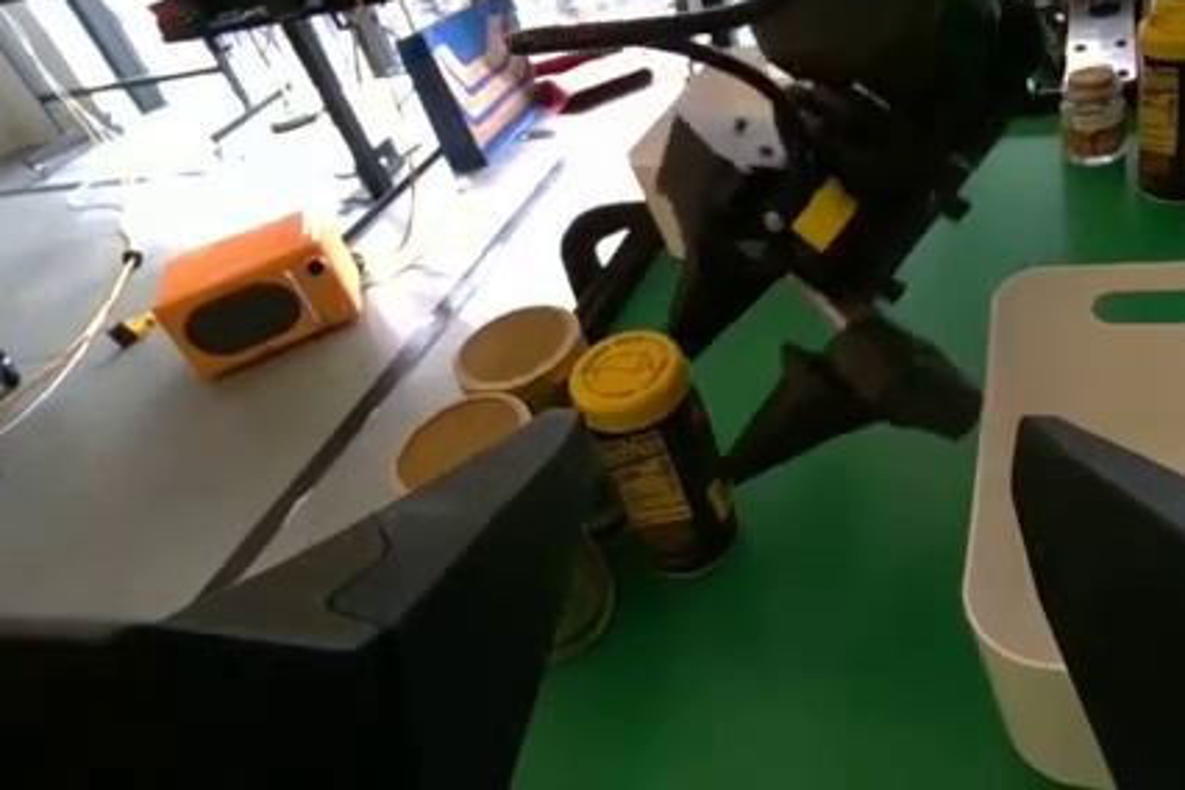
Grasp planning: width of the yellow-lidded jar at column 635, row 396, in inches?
Around 1.8 inches

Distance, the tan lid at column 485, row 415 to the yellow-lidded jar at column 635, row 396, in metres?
Around 0.062 metres

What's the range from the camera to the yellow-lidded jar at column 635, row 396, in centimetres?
Around 35.6 centimetres

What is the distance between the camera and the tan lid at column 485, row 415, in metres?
Around 0.362 metres

